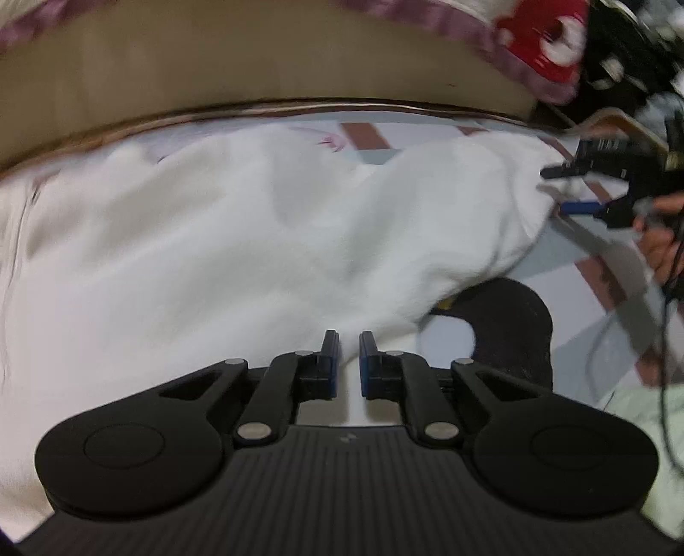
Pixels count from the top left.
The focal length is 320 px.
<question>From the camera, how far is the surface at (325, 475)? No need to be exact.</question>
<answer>Roughly 49 mm</answer>
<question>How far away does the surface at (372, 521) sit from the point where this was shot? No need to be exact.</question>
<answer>Roughly 38 mm</answer>
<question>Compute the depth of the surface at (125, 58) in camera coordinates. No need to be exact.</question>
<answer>Roughly 269 mm</answer>
